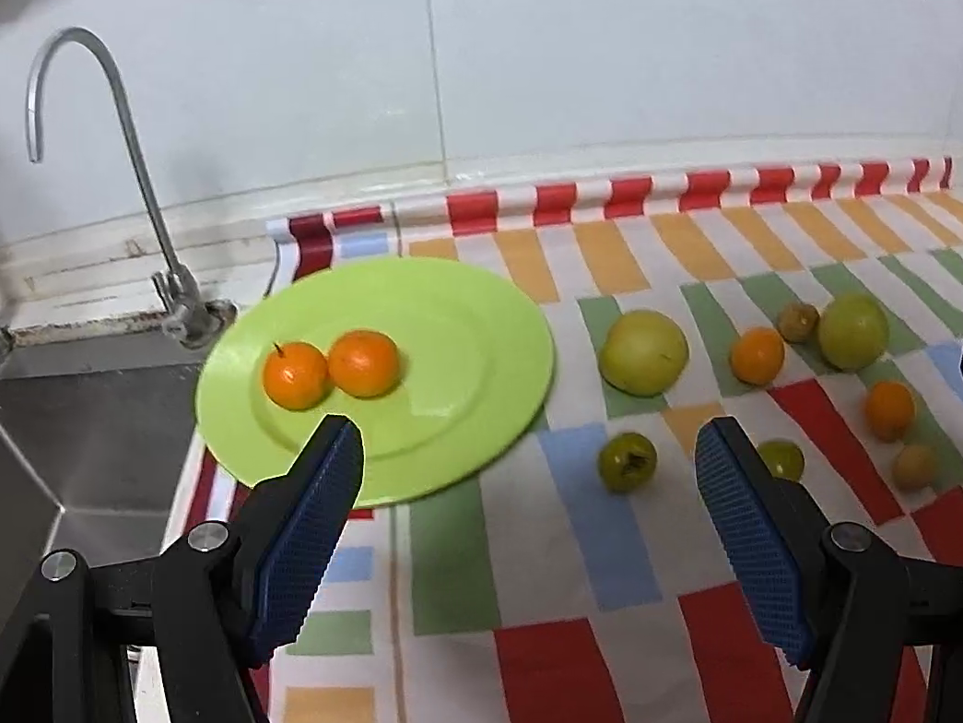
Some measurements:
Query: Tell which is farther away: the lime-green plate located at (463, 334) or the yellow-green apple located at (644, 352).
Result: That's the lime-green plate.
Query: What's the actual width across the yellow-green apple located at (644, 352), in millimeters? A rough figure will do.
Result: Looks like 48 millimetres.
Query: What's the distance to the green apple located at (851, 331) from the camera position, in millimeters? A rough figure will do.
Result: Roughly 303 millimetres from the viewpoint.
